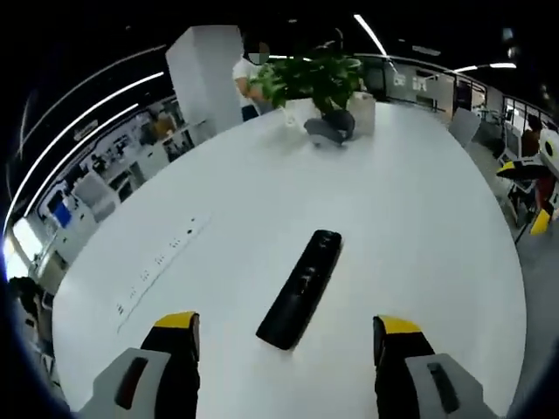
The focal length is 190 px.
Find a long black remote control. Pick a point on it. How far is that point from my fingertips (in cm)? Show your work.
Where the fingertips would meet: at (285, 294), depth ≈ 12.4 cm
Long black remote control: at (301, 288), depth ≈ 18.8 cm
Ahead = object depth - fingertip depth = 18.8 - 12.4 = 6.4 cm
Right of the fingertips ≈ 1.6 cm
Down from the fingertips ≈ 1.9 cm
Distance = √(ahead² + right² + down²) = √(6.4² + 1.6² + 1.9²) = 6.9 cm
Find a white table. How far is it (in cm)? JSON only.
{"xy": [410, 218], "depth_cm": 24.4}
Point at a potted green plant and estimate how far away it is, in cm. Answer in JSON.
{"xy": [319, 83], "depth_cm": 41.1}
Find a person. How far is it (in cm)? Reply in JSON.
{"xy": [249, 74], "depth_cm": 102.1}
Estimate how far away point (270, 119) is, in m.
0.892
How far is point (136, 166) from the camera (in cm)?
150.7
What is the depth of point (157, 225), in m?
0.345
